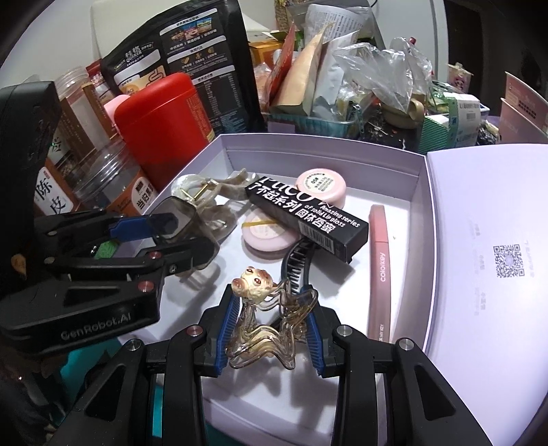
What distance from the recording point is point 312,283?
155 mm

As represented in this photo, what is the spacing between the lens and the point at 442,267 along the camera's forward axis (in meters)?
0.081

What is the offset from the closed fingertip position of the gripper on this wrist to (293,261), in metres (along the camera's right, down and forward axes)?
(0.015, -0.017, 0.020)

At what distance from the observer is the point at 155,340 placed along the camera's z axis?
143mm

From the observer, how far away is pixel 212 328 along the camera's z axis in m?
0.080

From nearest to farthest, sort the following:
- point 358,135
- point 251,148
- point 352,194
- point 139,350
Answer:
point 139,350 < point 352,194 < point 251,148 < point 358,135

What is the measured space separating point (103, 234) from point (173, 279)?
82 millimetres

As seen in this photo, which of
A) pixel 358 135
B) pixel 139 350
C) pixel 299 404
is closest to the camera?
pixel 139 350

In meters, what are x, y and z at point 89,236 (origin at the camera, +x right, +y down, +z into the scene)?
(-0.128, 0.002, 0.109)

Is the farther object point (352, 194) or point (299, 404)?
point (352, 194)

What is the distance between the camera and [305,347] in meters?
0.128

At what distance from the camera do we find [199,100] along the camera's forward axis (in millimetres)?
195

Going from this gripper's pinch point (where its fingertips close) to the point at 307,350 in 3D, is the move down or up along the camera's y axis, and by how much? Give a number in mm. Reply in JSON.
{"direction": "down", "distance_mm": 42}

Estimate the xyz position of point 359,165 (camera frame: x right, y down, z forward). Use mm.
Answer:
(84, -65, 179)

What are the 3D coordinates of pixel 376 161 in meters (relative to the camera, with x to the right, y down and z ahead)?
(0.098, -0.066, 0.167)

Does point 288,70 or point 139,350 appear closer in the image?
point 139,350

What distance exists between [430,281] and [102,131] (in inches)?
11.46

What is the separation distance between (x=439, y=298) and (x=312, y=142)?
16.8 cm

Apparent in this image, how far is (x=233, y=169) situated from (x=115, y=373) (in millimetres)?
255

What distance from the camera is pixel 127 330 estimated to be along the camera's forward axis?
0.065m

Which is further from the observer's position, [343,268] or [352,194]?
[352,194]

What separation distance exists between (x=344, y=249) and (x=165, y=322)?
15.8 cm

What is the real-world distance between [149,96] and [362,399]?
255 millimetres

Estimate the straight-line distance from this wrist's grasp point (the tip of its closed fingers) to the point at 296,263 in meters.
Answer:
0.030

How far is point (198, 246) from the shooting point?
132mm

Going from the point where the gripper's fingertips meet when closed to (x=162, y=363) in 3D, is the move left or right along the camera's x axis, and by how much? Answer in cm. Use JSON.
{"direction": "left", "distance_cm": 4.2}

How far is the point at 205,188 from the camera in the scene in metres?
0.173
